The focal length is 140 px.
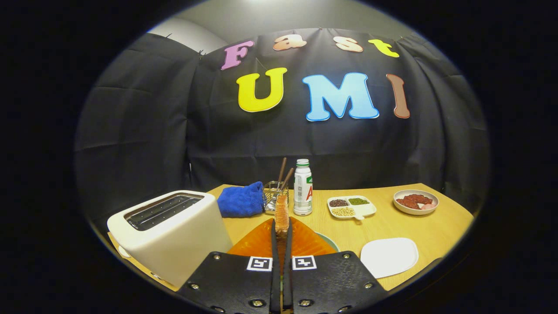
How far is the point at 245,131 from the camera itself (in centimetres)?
74.0

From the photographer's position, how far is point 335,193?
59.8 cm

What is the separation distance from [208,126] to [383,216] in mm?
1026

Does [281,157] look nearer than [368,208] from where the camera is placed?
No

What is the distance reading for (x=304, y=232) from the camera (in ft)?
0.359

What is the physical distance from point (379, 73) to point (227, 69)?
0.964m

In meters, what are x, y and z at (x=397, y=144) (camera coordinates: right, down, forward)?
(0.595, -0.106, 0.557)

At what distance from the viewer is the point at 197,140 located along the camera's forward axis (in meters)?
0.825

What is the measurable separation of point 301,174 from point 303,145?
0.289 m

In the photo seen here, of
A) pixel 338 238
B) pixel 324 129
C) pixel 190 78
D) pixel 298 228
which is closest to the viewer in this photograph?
pixel 298 228

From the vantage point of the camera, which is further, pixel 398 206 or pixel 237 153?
pixel 237 153

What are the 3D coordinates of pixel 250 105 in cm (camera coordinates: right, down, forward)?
(-17.5, -35.6, 71.3)

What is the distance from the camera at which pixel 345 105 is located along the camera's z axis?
1.915 ft

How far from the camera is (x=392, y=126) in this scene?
1.785 feet

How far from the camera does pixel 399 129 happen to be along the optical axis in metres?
0.538

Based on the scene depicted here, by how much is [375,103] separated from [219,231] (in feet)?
2.644

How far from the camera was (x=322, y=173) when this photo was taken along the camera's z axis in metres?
0.669

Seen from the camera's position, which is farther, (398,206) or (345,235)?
(398,206)

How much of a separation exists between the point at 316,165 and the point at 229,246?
549 millimetres

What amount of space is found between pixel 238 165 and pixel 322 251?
2.472 feet

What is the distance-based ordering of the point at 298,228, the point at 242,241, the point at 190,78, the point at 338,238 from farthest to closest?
the point at 190,78 → the point at 338,238 → the point at 298,228 → the point at 242,241

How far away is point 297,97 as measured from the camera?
65.1cm

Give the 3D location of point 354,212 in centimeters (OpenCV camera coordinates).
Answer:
(23.2, 18.6, 39.4)
